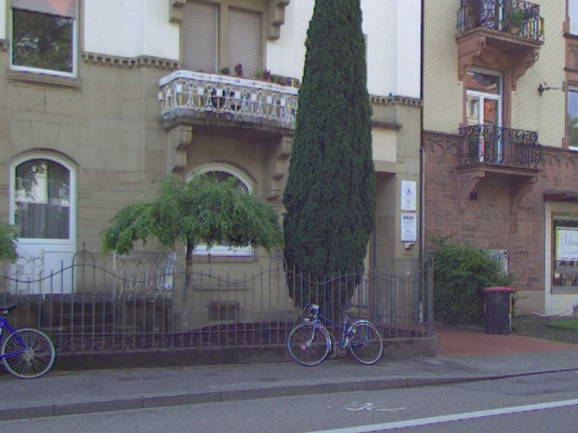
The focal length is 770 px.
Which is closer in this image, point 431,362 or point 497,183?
point 431,362

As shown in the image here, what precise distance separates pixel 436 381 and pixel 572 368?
2654 mm

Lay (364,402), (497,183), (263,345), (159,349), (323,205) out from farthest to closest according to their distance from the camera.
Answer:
(497,183), (323,205), (263,345), (159,349), (364,402)

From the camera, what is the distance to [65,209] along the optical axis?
16826mm

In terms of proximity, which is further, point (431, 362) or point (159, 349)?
point (431, 362)

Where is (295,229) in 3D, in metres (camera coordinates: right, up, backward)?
(0.11, -0.22, -13.24)

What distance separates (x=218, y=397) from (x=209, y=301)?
874cm

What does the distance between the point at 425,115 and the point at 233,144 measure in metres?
6.18

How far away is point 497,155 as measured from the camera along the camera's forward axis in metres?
23.0

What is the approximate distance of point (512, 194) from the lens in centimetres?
2263

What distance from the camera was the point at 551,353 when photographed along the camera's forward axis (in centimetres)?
1374

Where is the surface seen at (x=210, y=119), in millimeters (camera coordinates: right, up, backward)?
(-1692, 2001, -16862)

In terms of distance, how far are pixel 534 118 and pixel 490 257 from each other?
667cm

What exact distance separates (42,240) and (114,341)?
628cm

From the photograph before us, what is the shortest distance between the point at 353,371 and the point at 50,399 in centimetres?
424

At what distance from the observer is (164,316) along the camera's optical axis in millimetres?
15469

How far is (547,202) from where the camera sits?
77.7 ft

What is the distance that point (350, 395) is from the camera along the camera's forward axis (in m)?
9.15

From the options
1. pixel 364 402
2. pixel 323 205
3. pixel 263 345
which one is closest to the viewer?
pixel 364 402

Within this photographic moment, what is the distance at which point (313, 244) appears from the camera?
13159mm

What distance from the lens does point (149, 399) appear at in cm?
881

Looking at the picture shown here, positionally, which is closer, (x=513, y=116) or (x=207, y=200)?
(x=207, y=200)

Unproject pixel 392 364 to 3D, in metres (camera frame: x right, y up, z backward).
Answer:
(1.60, -2.21, -11.77)
